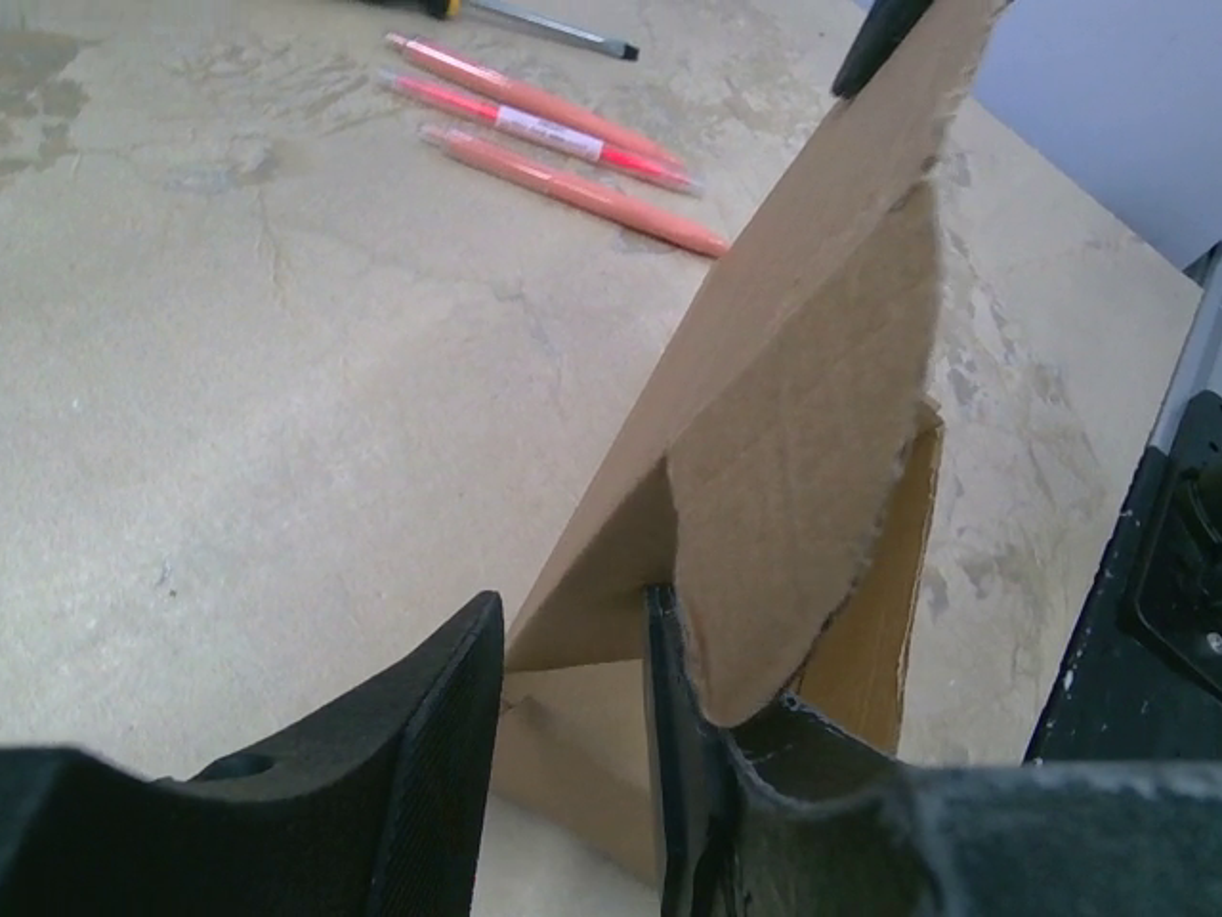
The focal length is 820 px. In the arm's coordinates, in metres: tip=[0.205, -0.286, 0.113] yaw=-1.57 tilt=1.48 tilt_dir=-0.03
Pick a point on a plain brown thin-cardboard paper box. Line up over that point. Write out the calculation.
Plain brown thin-cardboard paper box: pixel (741, 501)
Spot straight below the gripper: (478, 759)
Gap right in the picture ≈ -0.002 m
Gap up in the picture ≈ -0.021 m, ignoring height (the point only appears above the landing spot because of the viewpoint)
Picture right, in the arm's axes = (cos(yaw), sin(yaw)) = (cos(-1.57), sin(-1.57)) = (0.001, -1.000)
Picture up, in the arm's axes = (-sin(yaw), cos(yaw)) = (1.000, 0.001)
Move = gap right · picture right + gap up · picture up = -0.002 · (0.001, -1.000) + (-0.021) · (1.000, 0.001) = (-0.021, 0.002) m
New position = tip + move = (0.205, -0.286) + (-0.021, 0.002) = (0.184, -0.284) m
Length of the move = √((-0.021)² + 0.002²) = 0.021 m
Lined up to begin with (within 0.02 m)? 0.021 ≥ 0.02, so no
